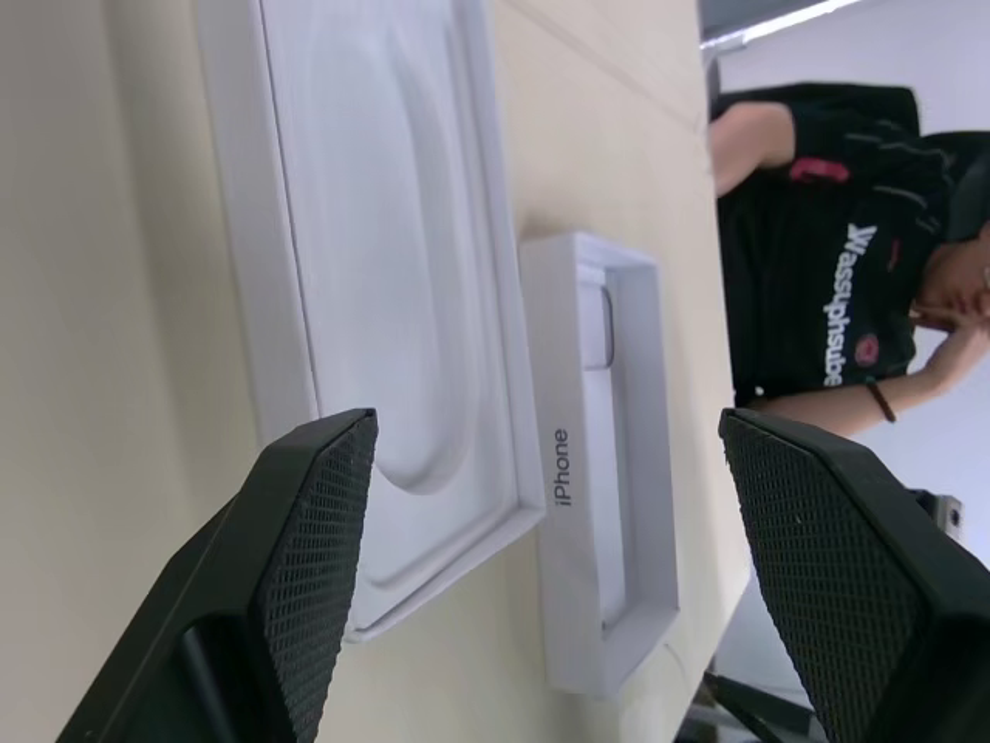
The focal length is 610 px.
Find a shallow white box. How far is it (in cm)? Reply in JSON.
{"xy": [621, 527], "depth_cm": 30.1}
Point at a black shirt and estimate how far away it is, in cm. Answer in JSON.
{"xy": [832, 232], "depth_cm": 90.3}
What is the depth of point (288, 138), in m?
0.134
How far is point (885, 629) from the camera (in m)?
0.062
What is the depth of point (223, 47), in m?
0.125
